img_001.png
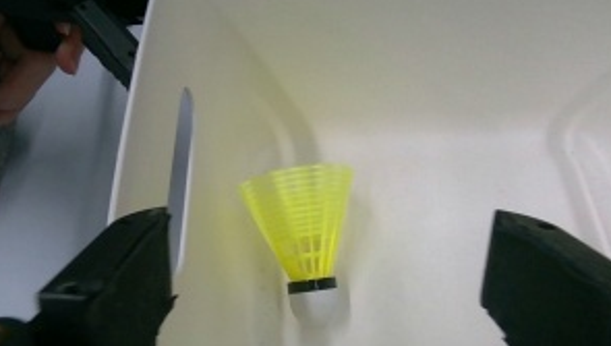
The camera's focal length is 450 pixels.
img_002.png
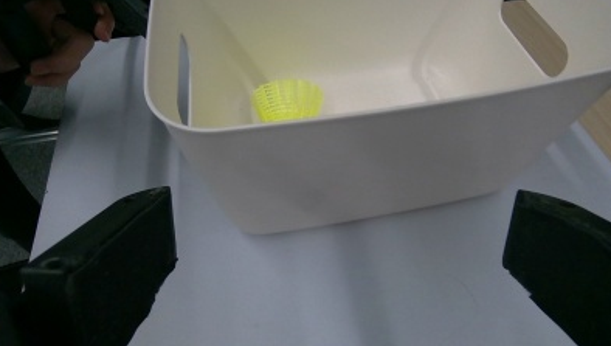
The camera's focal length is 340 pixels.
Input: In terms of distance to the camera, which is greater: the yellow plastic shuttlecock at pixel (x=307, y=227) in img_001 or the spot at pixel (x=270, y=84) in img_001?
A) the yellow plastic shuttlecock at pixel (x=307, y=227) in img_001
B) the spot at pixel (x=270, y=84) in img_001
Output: B
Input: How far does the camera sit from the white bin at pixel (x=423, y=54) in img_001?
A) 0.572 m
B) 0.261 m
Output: B
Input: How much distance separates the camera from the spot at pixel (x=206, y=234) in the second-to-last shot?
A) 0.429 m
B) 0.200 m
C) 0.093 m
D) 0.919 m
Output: B
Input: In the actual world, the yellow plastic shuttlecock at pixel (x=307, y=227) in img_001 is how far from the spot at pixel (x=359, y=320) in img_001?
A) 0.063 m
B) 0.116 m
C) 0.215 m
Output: A
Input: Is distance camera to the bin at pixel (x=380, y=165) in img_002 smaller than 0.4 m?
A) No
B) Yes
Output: B
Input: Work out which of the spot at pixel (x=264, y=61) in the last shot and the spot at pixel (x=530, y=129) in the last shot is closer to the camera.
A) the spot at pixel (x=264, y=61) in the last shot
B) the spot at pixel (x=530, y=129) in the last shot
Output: B
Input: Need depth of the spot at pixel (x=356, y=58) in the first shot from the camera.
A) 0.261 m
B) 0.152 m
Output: A
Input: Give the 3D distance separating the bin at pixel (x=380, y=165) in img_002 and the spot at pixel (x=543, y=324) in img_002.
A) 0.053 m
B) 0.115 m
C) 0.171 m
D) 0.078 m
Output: C
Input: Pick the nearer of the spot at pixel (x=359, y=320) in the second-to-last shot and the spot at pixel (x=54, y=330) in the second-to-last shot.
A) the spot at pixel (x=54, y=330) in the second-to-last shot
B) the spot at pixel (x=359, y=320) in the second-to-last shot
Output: A
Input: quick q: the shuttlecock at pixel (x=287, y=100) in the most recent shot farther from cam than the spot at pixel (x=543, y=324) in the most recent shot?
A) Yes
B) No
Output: A
